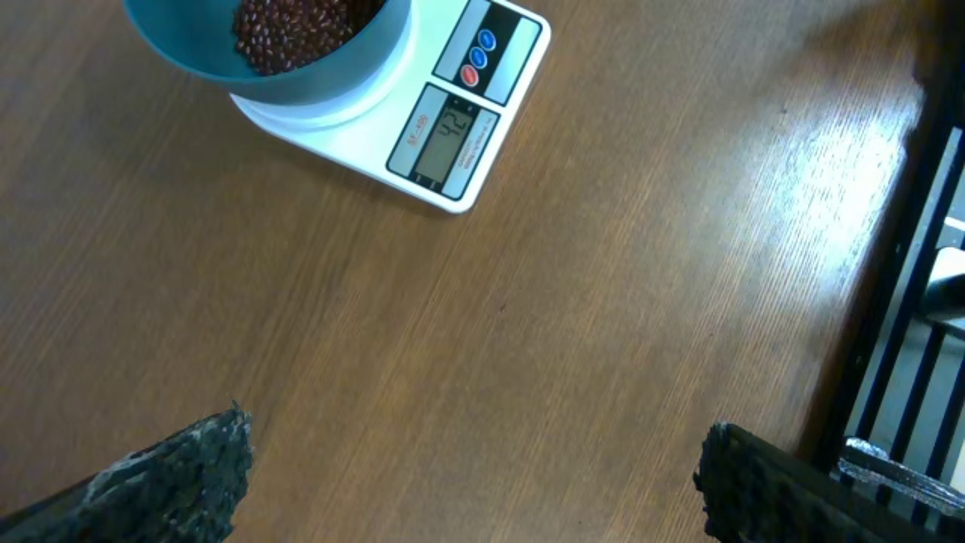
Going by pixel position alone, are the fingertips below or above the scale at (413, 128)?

below

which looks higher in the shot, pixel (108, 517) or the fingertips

the fingertips

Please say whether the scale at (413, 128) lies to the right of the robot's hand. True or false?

false

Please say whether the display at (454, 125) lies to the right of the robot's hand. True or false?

false

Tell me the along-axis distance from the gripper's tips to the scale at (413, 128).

26.9cm

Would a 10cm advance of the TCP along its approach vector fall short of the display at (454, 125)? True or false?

true

